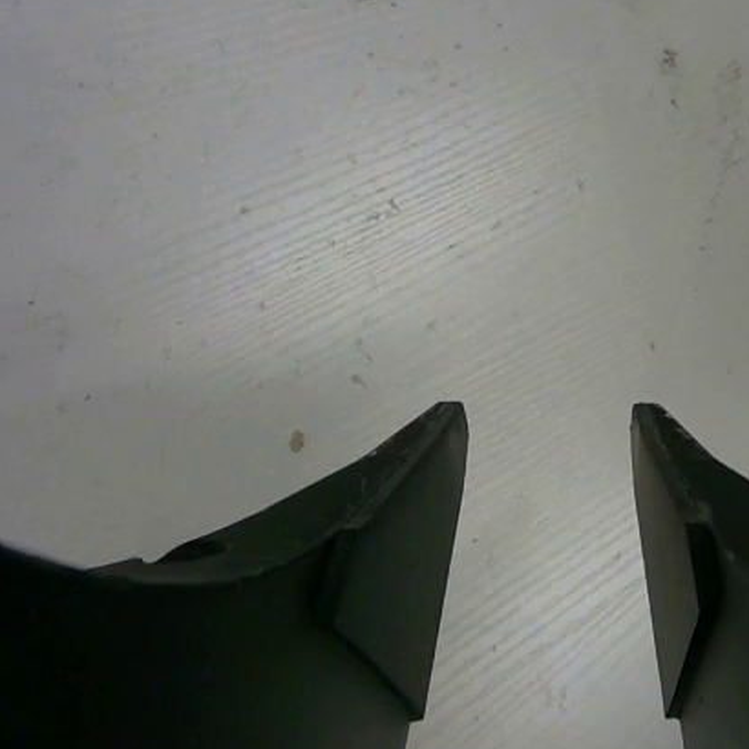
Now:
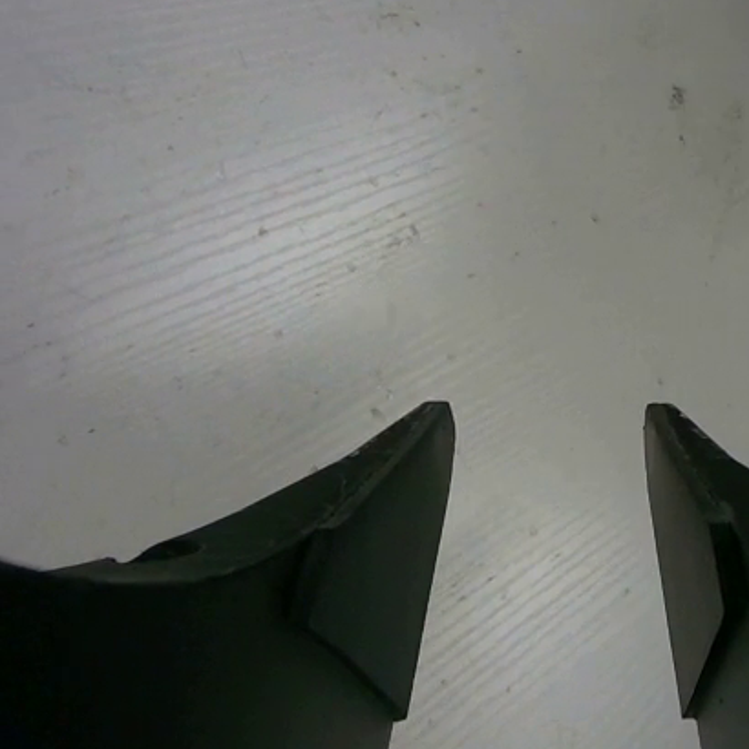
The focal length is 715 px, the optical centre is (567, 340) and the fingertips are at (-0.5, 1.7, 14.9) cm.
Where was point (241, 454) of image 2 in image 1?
[229, 419]
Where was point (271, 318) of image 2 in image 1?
[253, 291]
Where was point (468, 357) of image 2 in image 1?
[451, 325]
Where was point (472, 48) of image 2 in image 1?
[449, 24]
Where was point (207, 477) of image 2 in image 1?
[196, 442]
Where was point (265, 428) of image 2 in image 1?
[251, 396]
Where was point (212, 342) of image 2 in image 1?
[198, 315]
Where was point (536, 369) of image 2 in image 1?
[522, 337]
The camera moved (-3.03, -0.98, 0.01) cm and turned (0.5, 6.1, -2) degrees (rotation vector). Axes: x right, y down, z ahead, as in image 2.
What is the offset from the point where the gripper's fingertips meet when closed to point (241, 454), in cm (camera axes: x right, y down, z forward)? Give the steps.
Same point in image 1: (229, 419)
Lens distortion: small
With the camera's turn undone = (229, 419) rotated by (-0.5, -6.1, 2) degrees = (127, 416)
Shift in x = 127 - 241 = -114 px
Pixels from centre = 127 - 567 = -440 px
Depth = (focal length * move right - pixels from centre * move ahead) / shift = (715 * (-3.03) - (-440) * 0.01) / (-114) = (-2166.45 - (-4.4)) / (-114) = -2162.05 / (-114) = 19.0 cm
Right of the camera = (x - centre x) * depth / focal length = (241 - 567) * 19.0 / 715 = -8.7 cm
Down from the camera = (y - centre y) * depth / focal length = (454 - 340) * 19.0 / 715 = 3.0 cm
Offset = (right, down, depth) - fingertips = (-8.7, 3.0, 19.0) - (-0.5, 1.7, 14.9) = (-8.2, 1.3, 4.1) cm
Would the fingertips close on that exact spot? no
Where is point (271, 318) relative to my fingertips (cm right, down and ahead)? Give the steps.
Same point in image 1: (253, 291)
Lens distortion: small
With the camera's turn undone = (253, 291) rotated by (-0.5, -6.1, 2) degrees = (160, 282)
Shift in x = 160 - 271 = -111 px
Pixels from centre = 160 - 567 = -407 px
Depth = (focal length * move right - pixels from centre * move ahead) / shift = (715 * (-3.03) - (-407) * 0.01) / (-111) = (-2166.45 - (-4.07)) / (-111) = -2162.38 / (-111) = 19.5 cm
Right of the camera = (x - centre x) * depth / focal length = (271 - 567) * 19.5 / 715 = -8.1 cm
Down from the camera = (y - centre y) * depth / focal length = (318 - 340) * 19.5 / 715 = -0.6 cm
Offset = (right, down, depth) - fingertips = (-8.1, -0.6, 19.5) - (-0.5, 1.7, 14.9) = (-7.6, -2.3, 4.6) cm
Would the fingertips close on that exact spot? no
